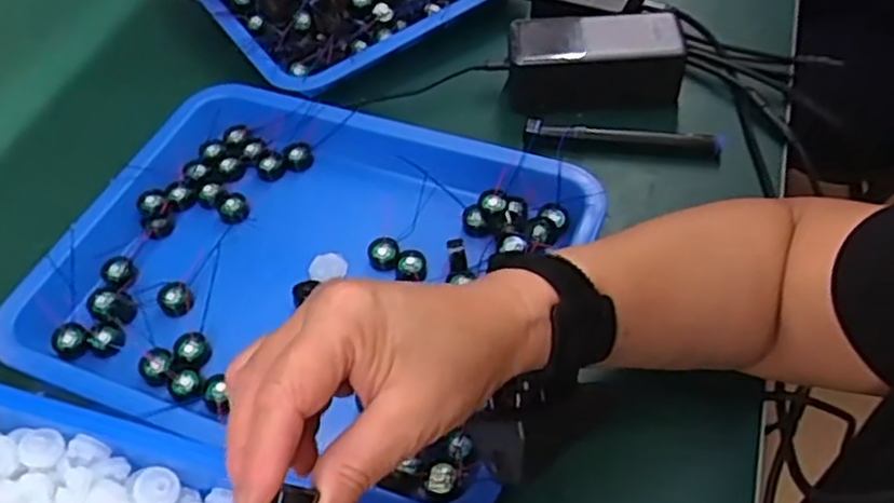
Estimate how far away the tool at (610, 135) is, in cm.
55.5
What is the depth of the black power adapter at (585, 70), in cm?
58.0
